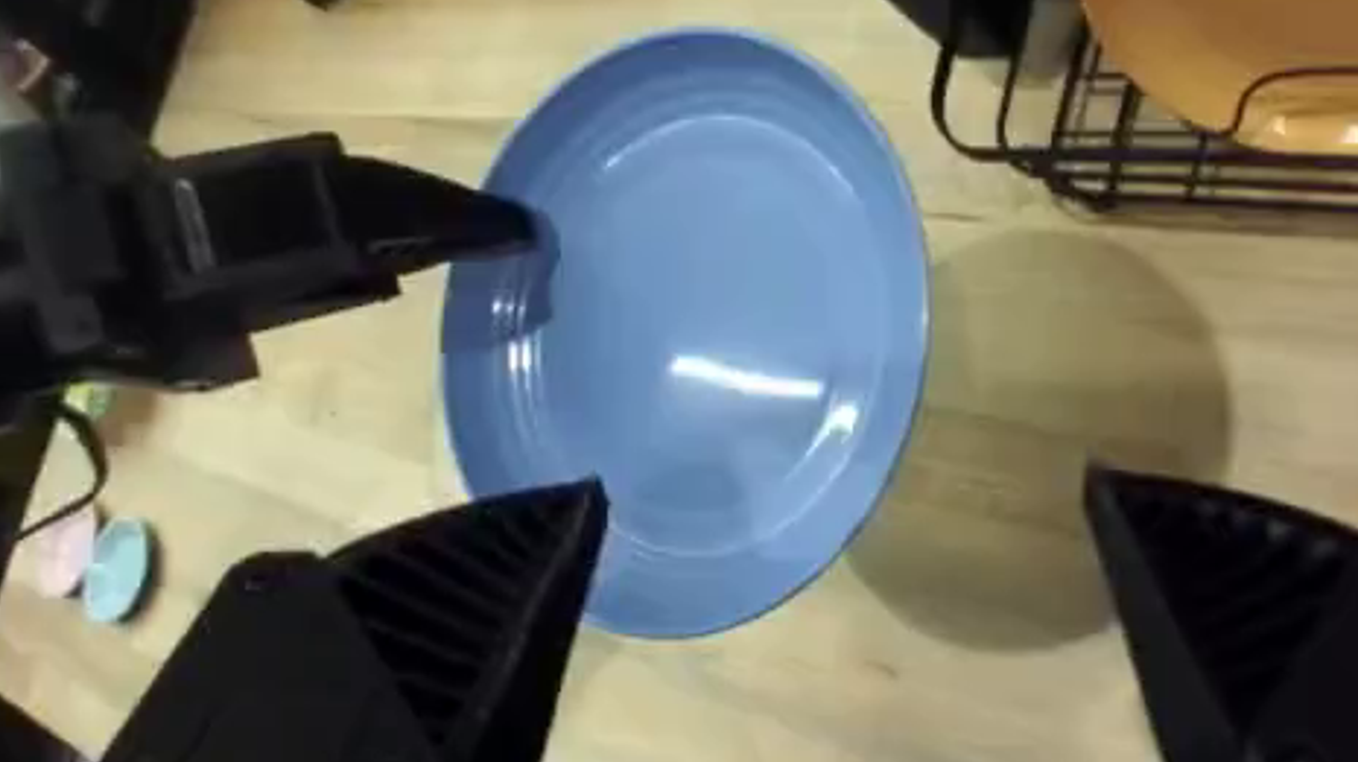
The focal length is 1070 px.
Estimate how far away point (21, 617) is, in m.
0.882
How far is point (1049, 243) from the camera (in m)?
0.479
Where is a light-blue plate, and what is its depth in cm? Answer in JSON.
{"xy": [684, 354], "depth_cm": 32.8}
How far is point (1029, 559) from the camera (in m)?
0.452
